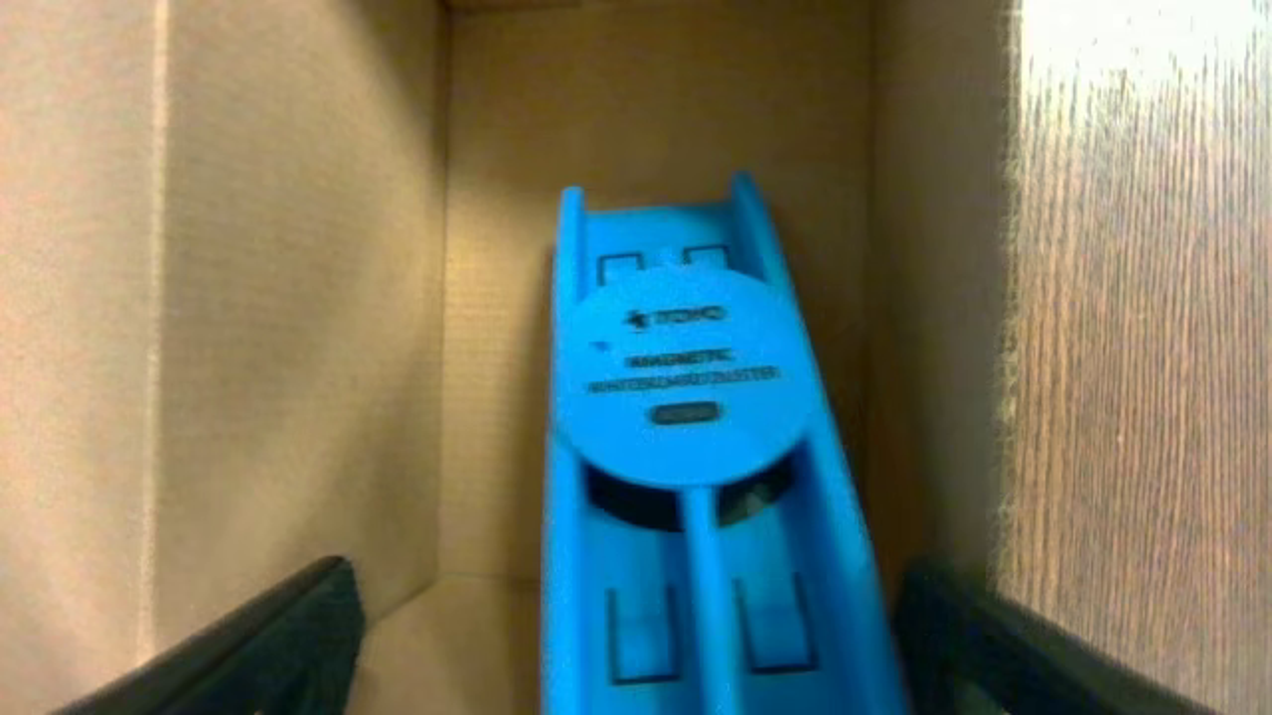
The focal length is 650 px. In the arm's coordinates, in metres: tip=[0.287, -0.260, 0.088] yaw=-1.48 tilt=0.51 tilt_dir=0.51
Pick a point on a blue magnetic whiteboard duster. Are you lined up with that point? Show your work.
Blue magnetic whiteboard duster: pixel (712, 604)
Where the gripper would land: (644, 568)
Gap right in the image ≈ 0.012 m
Gap up in the image ≈ -0.001 m
Image right, in the arm's axes = (cos(yaw), sin(yaw)) = (cos(-1.48), sin(-1.48)) = (0.091, -0.996)
Image up, in the arm's axes = (-sin(yaw), cos(yaw)) = (0.996, 0.091)
Move = gap right × image right + gap up × image up = 0.012 × (0.091, -0.996) + (-0.001) × (0.996, 0.091) = (0.000, -0.012) m
New position = tip + move = (0.287, -0.260) + (0.000, -0.012) = (0.287, -0.272) m
Length of the move = √(0.000² + (-0.012)²) = 0.012 m
Lined up (within 0.02 m)? 0.012 < 0.02, so yes
